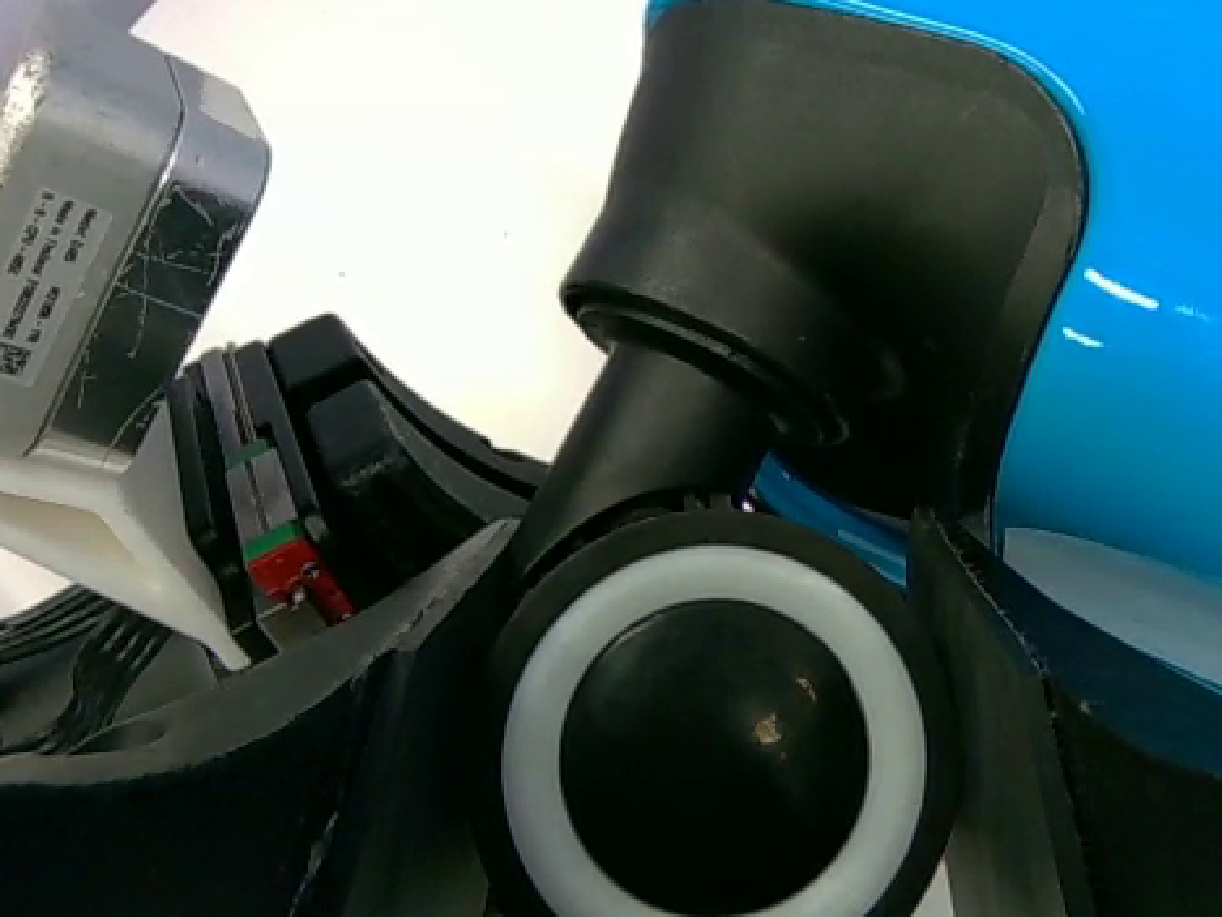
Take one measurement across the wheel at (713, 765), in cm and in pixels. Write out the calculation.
Actual size ≈ 4.7 cm
Edge pixels: (481, 765), (951, 765)
Apparent size = 951 - 481 = 470 px
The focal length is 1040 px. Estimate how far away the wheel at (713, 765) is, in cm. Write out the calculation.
Depth = focal length * actual size / apparent size = 1040 * 4.7 / 470 = 10.4 cm
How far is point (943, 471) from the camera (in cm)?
12.7
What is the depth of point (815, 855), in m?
0.10
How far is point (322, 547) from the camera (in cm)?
13.5
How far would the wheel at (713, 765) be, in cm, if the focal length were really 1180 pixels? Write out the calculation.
Depth = focal length * actual size / apparent size = 1180 * 4.7 / 470 = 11.8 cm
